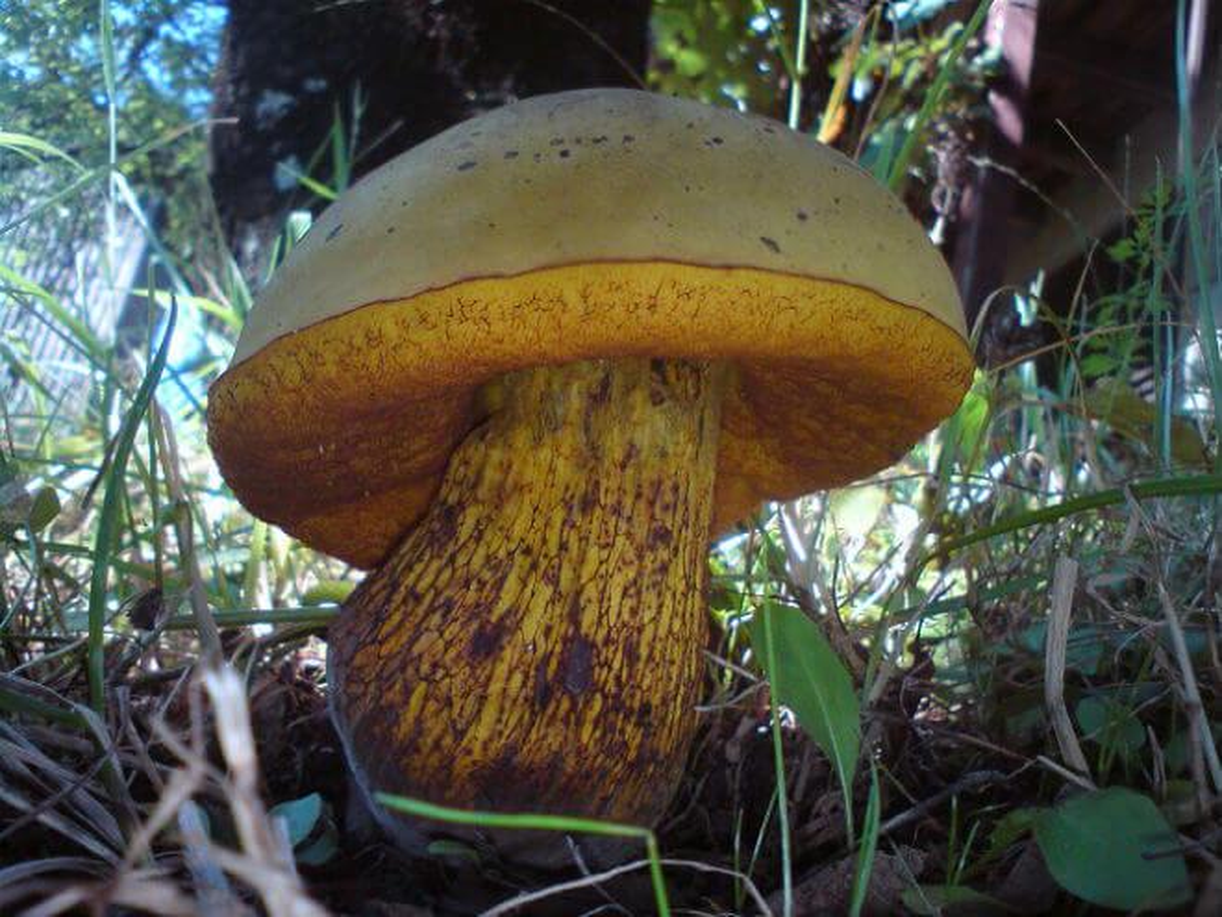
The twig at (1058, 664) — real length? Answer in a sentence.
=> The longest measurement of the twig at (1058, 664) is around 3.4 cm.
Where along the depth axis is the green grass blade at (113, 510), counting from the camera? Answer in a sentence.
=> The range from the camera to the green grass blade at (113, 510) is 20.4 cm.
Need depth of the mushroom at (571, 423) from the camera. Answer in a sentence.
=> The mushroom at (571, 423) sits 24.0 cm from the camera.
